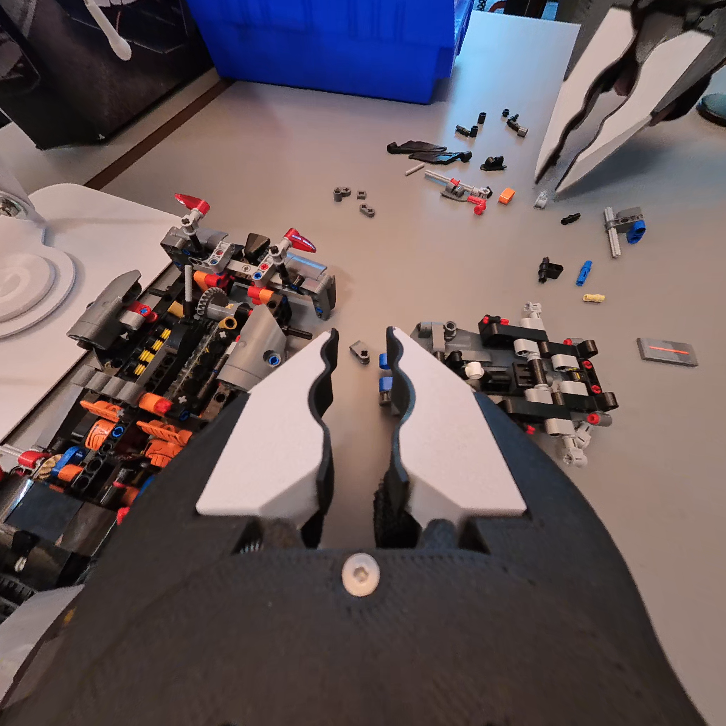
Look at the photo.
[INFO] pixel (62, 252) vs pixel (478, 71) closest: pixel (62, 252)
[INFO] spatial distance pixel (483, 358) to pixel (9, 342): 31.2 cm
[INFO] real distance pixel (520, 243) to pixel (62, 252): 36.1 cm
[INFO] pixel (158, 147) depth (from camera): 31.3 cm
[INFO] deeper object, pixel (483, 358) vs pixel (137, 117): pixel (137, 117)
[INFO] distance from camera to pixel (9, 342): 20.3 cm
[INFO] pixel (520, 243) depth (from camera): 24.9 cm
